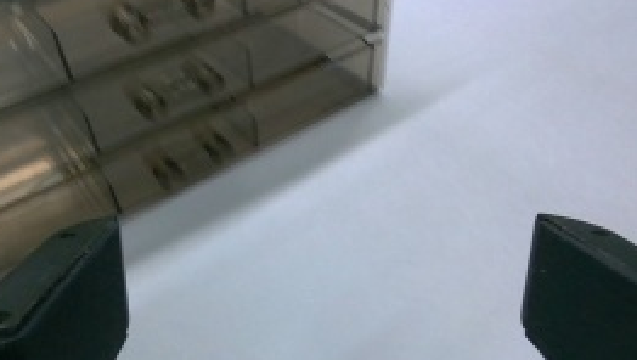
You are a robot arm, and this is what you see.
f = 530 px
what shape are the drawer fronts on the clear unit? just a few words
long, flat rectangles
How far is the spot at pixel [526, 193] from me, looking through this camera? No need to be exact. Don't use digits.
Twenty-four centimetres.
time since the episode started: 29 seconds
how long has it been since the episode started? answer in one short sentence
it's been 29 seconds since the episode started.
between the spot at pixel [565, 193] and the cabinet seen at [96, 86] which is further from camera
The spot at pixel [565, 193].
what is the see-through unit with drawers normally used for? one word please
storage
What's the z-distance of the spot at pixel [151, 344] from the camera? No need to be exact. Don't use digits.
Nineteen centimetres.
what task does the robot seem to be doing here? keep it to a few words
maybe opening or closing a drawer
